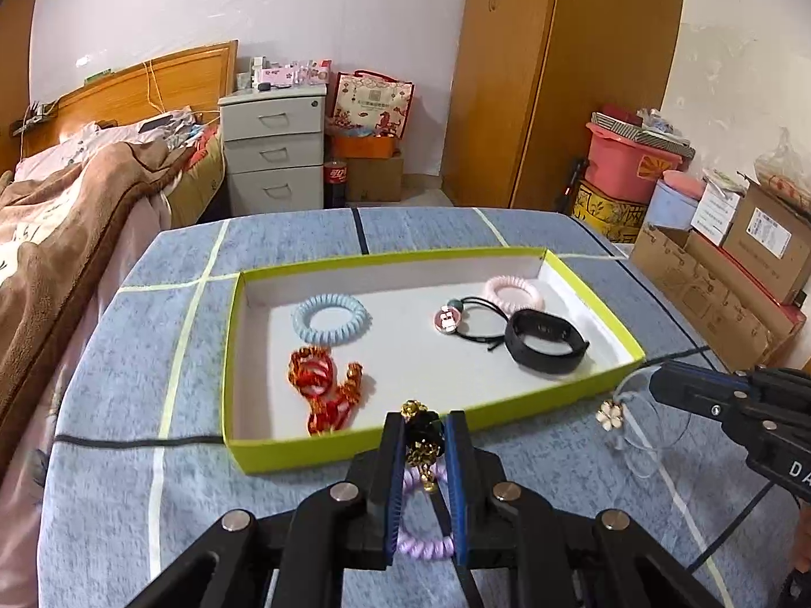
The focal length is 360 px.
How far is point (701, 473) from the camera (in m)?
0.187
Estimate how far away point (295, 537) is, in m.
0.061
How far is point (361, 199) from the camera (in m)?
1.571
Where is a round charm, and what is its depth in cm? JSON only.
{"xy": [449, 317], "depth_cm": 26.1}
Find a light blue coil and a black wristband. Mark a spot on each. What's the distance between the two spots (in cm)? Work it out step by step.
Light blue coil: at (356, 325), depth ~ 24.8 cm
Black wristband: at (533, 322), depth ~ 26.4 cm
Gap in the image plane ~ 13.1 cm
Depth gap = 26.4 - 24.8 = 1.6 cm
Total distance = sqrt(gap in the image plane**2 + depth gap**2) = sqrt(13.1**2 + 1.6**2) = 13.2 cm
